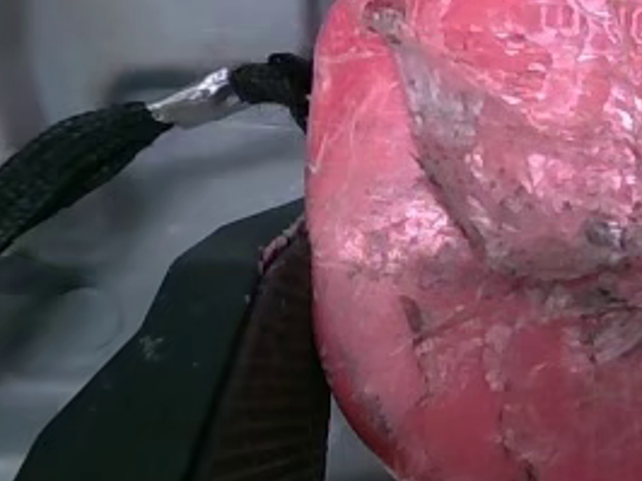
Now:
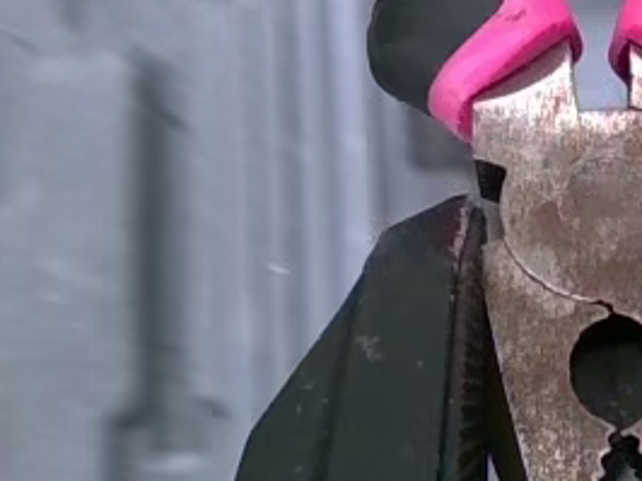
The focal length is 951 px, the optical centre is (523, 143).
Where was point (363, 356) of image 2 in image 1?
on the gripper
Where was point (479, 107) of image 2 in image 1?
out of view
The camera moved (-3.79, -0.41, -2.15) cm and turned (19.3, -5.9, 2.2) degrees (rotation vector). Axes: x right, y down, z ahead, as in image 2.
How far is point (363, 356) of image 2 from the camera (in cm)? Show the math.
Match in image 1: it moves with the camera, so can't triangulate
Depth by eye ≈ 6.8 cm
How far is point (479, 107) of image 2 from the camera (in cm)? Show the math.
Match in image 1: out of view, so can't triangulate
Depth by eye ≈ 9.3 cm
